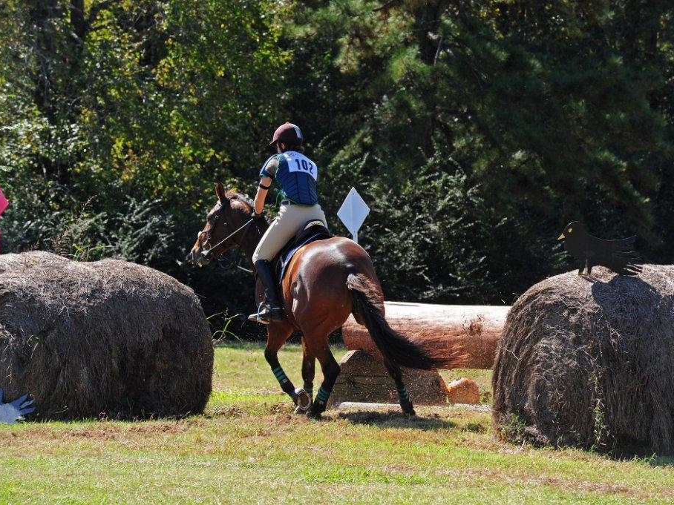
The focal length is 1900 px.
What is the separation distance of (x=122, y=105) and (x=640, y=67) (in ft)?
47.5

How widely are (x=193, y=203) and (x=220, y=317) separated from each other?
437 centimetres

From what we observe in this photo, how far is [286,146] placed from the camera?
20146 mm

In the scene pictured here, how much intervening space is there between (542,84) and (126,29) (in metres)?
16.5

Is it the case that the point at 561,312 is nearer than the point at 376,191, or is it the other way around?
the point at 561,312

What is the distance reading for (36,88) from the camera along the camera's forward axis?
47.2 metres

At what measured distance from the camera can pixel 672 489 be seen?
1279cm

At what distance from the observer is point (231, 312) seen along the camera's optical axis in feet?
146

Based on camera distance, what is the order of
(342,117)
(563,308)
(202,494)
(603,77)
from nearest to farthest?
(202,494), (563,308), (603,77), (342,117)

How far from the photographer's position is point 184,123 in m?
47.3

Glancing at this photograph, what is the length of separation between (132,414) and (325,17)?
24.6 metres

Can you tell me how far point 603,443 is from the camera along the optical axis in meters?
15.2

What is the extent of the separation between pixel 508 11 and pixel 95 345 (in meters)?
34.8

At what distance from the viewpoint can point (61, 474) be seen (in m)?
13.1

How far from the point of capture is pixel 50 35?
148 ft

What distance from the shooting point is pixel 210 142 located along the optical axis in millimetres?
49092

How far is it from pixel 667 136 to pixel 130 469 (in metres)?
41.1

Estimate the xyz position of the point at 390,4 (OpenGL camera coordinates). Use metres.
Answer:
(1.24, 5.74, -43.87)

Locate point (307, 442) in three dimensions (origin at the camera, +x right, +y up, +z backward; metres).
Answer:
(-0.25, -1.60, -15.99)

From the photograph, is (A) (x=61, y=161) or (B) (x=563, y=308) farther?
(A) (x=61, y=161)

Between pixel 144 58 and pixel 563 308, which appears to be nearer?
pixel 563 308

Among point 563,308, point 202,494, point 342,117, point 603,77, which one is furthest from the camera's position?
point 342,117

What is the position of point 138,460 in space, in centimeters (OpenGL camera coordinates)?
(-148, -155, -1420)
